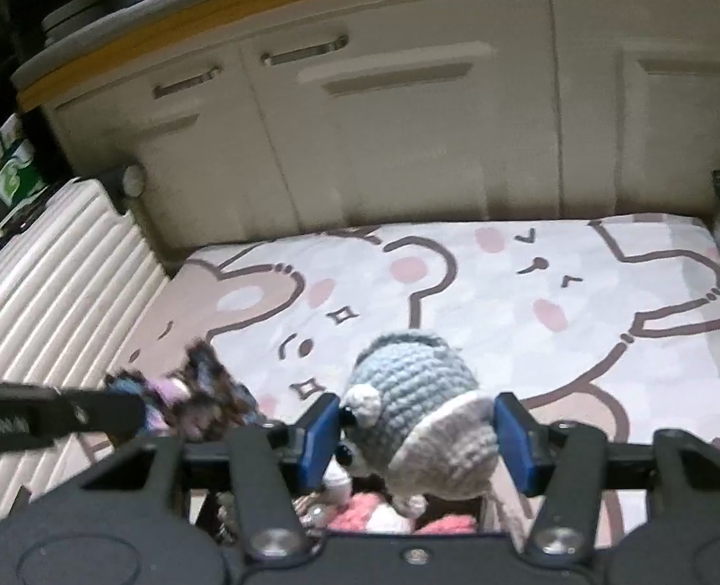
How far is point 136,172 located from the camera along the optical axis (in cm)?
63.3

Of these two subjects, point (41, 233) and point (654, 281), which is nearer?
point (654, 281)

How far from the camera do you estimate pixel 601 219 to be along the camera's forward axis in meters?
0.52

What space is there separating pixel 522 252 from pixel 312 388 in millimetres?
278

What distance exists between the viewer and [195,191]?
2.164 feet

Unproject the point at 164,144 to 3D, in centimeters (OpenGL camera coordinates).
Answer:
(-27.8, 20.2, -61.2)

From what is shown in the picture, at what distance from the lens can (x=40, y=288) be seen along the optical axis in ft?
1.58

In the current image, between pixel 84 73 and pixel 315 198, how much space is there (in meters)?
0.38

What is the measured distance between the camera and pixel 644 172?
48.8cm

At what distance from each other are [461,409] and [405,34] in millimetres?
446

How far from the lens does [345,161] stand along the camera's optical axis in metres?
0.58

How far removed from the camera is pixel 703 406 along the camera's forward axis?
328mm

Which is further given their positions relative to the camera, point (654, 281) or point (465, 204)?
point (465, 204)

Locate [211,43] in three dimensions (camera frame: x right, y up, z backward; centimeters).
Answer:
(-18.3, 28.6, -49.2)

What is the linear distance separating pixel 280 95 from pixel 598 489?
0.56m

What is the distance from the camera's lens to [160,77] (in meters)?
0.54

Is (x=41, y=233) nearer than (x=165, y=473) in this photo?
No
